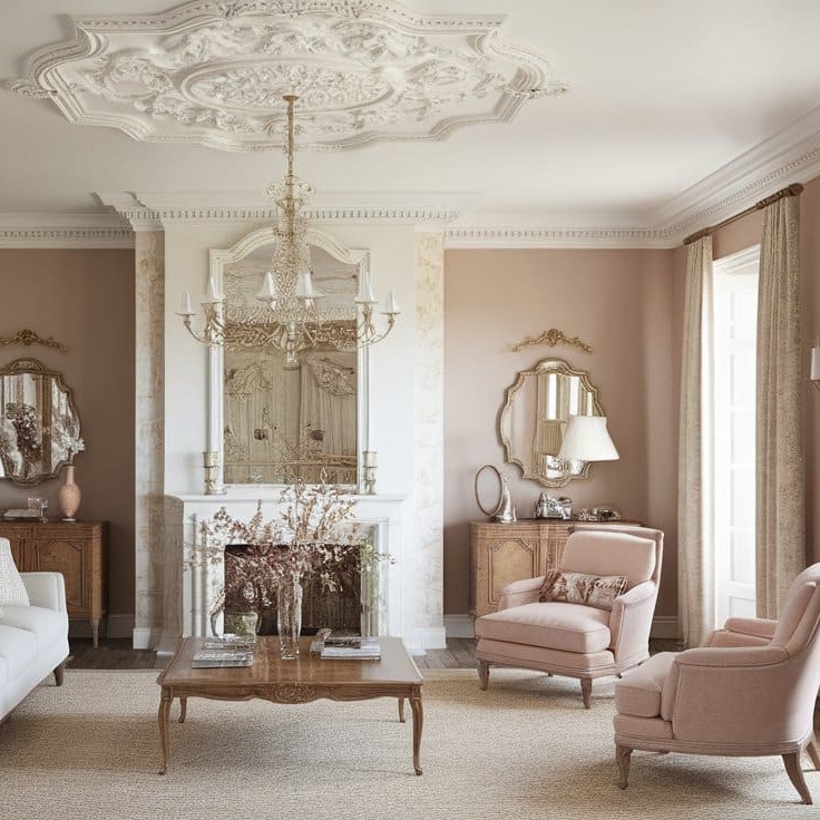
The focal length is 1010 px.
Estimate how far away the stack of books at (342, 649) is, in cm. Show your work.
Endpoints: (311, 647), (381, 649)
Real span ≈ 34.2 cm
Apparent span = √((381 − 311)² + (649 − 647)²) = 70 px
Depth = focal length × real span ÷ apparent span = 1010 × 34.2 ÷ 70 = 493.5 cm
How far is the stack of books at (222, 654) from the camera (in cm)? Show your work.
Endpoints: (193, 654), (253, 654)
Real span ≈ 29.6 cm
Apparent span = 253 − 193 = 60 px
Depth = focal length × real span ÷ apparent span = 1010 × 29.6 ÷ 60 = 498.3 cm
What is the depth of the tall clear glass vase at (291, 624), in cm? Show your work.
Endpoints: (292, 580), (288, 659)
Real span ≈ 39.2 cm
Apparent span = √((292 − 288)² + (659 − 580)²) = 79 px
Depth = focal length × real span ÷ apparent span = 1010 × 39.2 ÷ 79 = 501.2 cm
